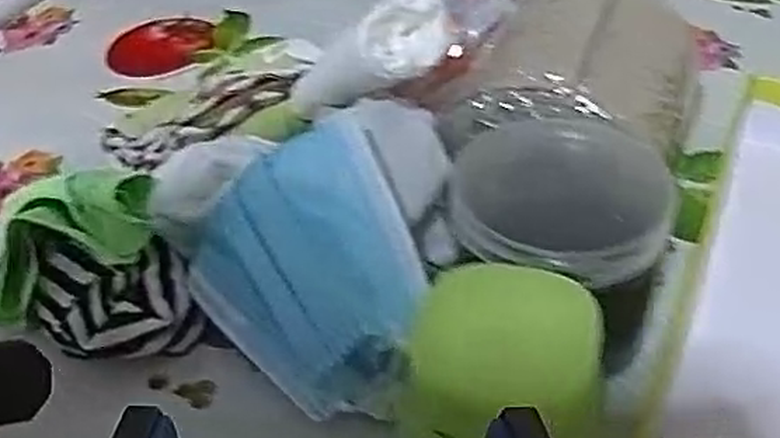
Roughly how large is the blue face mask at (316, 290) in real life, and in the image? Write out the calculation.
True span: about 9.1 cm
Opposite edges: (255, 161), (376, 415)
Apparent span = sqrt((376 - 255)^2 + (415 - 161)^2) = 281 px
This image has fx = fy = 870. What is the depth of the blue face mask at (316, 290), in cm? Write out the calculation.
Depth = focal length * true span / apparent span = 870 * 9.1 / 281 = 28.2 cm
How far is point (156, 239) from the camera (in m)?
0.325
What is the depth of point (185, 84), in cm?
45.1
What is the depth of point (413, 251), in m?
0.261
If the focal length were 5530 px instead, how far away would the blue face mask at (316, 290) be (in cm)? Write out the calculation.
Depth = focal length * true span / apparent span = 5530 * 9.1 / 281 = 179.1 cm
